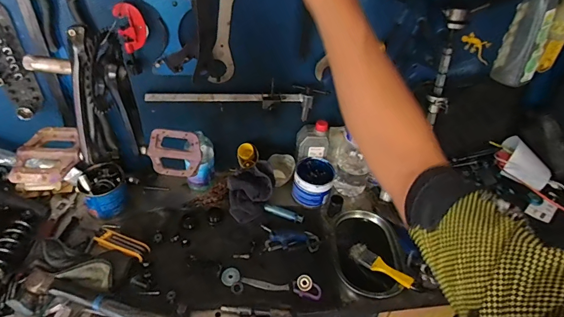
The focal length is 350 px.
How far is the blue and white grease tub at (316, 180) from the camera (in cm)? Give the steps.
Edges: (312, 157), (312, 208)
Real size across the line of sight ≈ 13.3 cm
Size in the image = 208 - 157 = 51 px
Distance from the camera = focal length * real size / size in the image = 350 * 13.3 / 51 = 91.3 cm
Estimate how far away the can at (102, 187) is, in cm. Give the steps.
Edges: (102, 162), (102, 219)
Real size across the line of sight ≈ 13.7 cm
Size in the image = 219 - 162 = 57 px
Distance from the camera = focal length * real size / size in the image = 350 * 13.7 / 57 = 84.1 cm
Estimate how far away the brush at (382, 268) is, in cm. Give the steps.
Edges: (351, 246), (413, 288)
Real size across the line of sight ≈ 16.1 cm
Size in the image = sqrt((413 - 351)^2 + (288 - 246)^2) = 75 px
Distance from the camera = focal length * real size / size in the image = 350 * 16.1 / 75 = 75.1 cm
